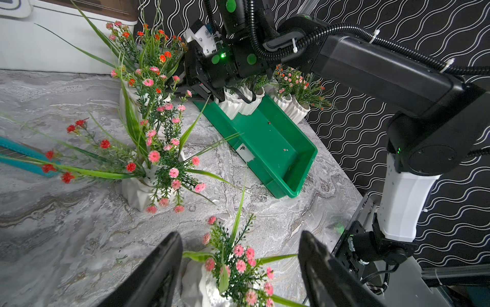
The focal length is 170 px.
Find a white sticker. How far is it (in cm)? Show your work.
Position in the image: (242, 150)
Edge pixels: (239, 146), (250, 160)
Span in the image = √((250 − 239)² + (160 − 146)²) = 18 px
Actual span ≈ 4.5 cm
Depth = focal length × actual span ÷ span in the image = 170 × 4.5 ÷ 18 = 42.5 cm
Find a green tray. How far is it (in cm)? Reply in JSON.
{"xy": [271, 134], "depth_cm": 59.5}
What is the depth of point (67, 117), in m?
0.301
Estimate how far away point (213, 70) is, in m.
0.300
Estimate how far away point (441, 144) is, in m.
0.242
